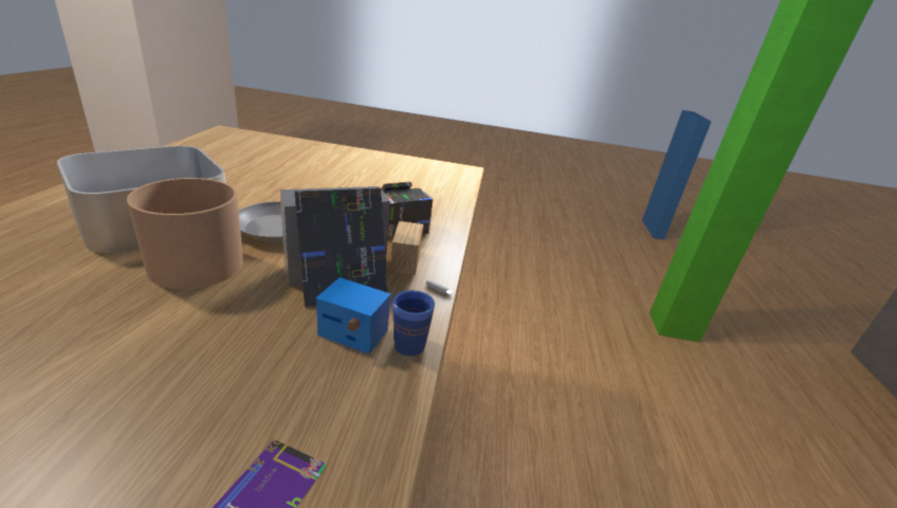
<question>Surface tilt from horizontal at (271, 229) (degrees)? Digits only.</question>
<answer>0</answer>
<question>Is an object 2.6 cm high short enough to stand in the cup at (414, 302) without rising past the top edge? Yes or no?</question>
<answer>Yes.</answer>
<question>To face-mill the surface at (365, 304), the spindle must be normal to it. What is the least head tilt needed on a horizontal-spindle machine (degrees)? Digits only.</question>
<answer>90</answer>
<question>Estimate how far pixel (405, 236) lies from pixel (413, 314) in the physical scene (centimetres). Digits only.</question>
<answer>19.8</answer>
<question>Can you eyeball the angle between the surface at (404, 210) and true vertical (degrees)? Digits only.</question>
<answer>0</answer>
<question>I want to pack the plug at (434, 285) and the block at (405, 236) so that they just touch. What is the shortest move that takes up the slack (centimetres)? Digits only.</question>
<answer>2.6</answer>
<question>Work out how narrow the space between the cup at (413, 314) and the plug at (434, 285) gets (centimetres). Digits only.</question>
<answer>9.6</answer>
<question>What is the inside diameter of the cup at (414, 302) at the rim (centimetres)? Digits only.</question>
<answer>3.9</answer>
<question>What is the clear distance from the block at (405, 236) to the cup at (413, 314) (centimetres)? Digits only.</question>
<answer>12.9</answer>
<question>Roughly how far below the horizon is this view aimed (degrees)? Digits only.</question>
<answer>29</answer>
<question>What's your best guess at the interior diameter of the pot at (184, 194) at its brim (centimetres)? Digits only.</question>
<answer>11.1</answer>
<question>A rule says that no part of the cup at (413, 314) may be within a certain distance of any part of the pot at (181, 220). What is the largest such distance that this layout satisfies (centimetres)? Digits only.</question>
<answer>23.8</answer>
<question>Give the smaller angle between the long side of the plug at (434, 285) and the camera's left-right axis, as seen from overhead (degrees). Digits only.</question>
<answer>34</answer>
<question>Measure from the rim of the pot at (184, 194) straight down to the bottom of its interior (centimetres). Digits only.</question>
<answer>9.5</answer>
